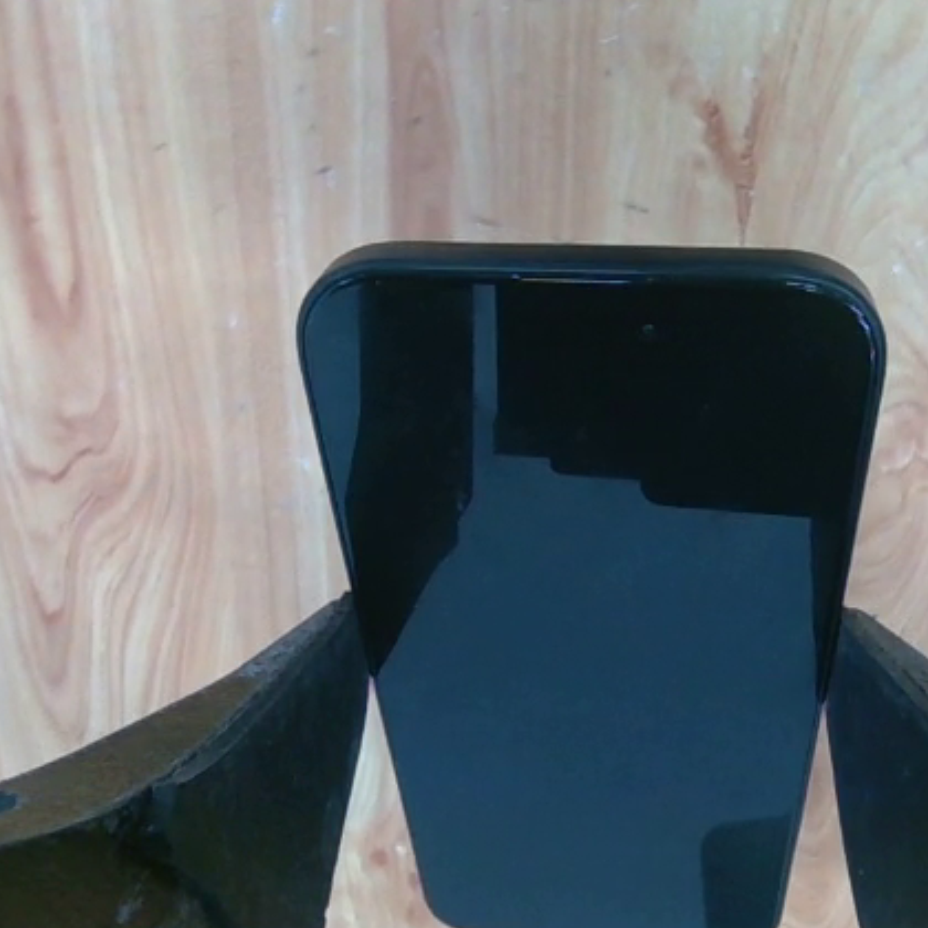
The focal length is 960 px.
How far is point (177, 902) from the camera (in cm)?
7.8
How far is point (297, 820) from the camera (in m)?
0.11
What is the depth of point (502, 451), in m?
0.12
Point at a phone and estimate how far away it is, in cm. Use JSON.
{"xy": [595, 635], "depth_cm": 13.7}
